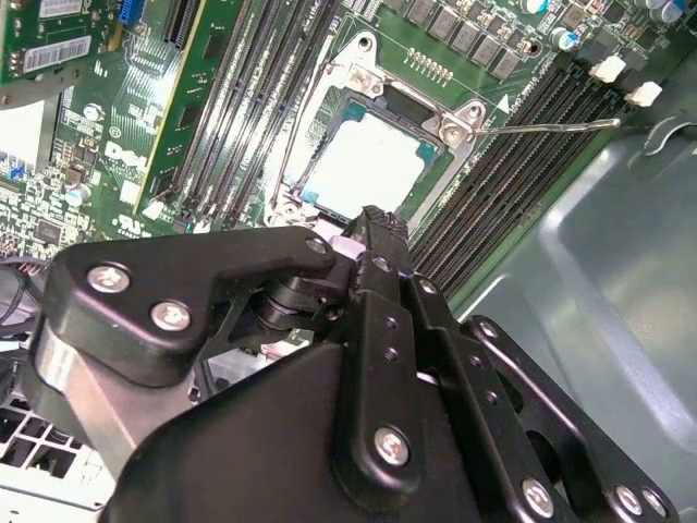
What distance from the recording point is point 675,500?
4.72 inches

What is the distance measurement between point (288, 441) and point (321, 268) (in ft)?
0.167

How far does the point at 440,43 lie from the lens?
0.175 m

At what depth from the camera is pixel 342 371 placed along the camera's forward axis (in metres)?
0.080

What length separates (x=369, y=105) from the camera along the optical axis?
7.26 inches

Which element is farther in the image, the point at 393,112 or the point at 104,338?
the point at 393,112

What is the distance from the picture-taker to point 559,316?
0.185 metres

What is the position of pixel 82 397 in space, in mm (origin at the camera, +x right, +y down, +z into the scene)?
(-41, 21, 66)

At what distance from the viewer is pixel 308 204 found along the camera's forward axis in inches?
8.29

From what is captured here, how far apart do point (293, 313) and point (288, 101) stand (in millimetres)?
115

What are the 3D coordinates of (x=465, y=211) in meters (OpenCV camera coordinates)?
(0.059, -0.024, 0.214)

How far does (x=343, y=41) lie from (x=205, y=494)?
0.559ft

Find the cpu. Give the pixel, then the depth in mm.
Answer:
(371,163), 196 mm

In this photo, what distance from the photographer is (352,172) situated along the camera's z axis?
0.652ft

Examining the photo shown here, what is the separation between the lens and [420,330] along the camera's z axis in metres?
0.108

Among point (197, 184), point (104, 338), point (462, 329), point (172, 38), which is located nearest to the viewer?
point (104, 338)

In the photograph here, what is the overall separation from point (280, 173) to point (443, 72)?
0.085 metres

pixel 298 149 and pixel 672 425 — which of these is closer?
pixel 672 425
